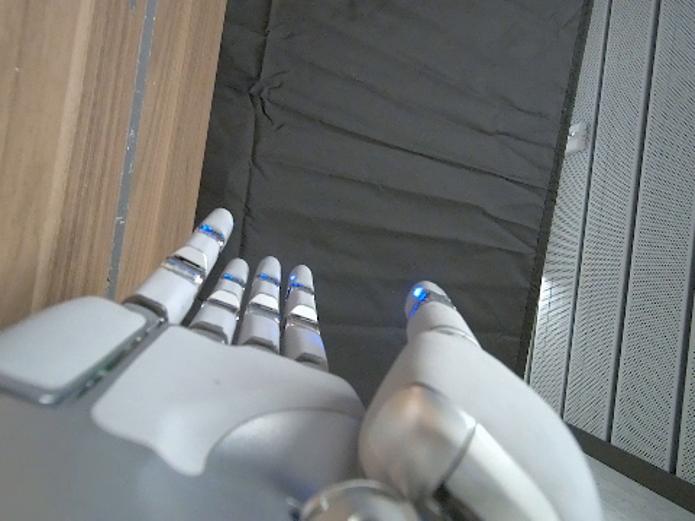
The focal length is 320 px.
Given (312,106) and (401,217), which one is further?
(401,217)

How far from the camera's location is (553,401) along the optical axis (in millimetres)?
1520

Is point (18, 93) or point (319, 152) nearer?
point (18, 93)

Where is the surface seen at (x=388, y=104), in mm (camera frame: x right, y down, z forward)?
(87, -317, 727)

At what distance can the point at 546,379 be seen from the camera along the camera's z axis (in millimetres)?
1572

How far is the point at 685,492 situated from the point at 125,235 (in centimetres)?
162.2

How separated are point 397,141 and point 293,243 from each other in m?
0.321

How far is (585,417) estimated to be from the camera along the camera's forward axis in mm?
1387

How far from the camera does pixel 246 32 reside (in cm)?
60.6

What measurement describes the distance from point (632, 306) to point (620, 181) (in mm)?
479

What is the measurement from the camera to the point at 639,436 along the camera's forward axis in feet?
3.977

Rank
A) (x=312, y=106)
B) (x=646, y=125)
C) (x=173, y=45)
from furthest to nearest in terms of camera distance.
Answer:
(x=646, y=125) > (x=312, y=106) > (x=173, y=45)

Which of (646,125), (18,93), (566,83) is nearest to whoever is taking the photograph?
(18,93)

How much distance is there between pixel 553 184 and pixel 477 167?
226mm

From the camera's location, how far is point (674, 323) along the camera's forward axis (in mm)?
1196

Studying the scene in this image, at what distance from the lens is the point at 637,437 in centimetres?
121.5

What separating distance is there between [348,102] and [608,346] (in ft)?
4.536

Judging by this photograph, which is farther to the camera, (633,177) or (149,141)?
(633,177)

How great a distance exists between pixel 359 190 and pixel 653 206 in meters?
1.282

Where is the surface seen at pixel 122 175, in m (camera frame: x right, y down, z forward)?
(-0.173, -0.060, 0.232)

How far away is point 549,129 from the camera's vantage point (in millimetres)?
860

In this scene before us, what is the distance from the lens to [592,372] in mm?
1396

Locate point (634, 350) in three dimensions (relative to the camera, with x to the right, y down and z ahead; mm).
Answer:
(1052, 312, 1280)
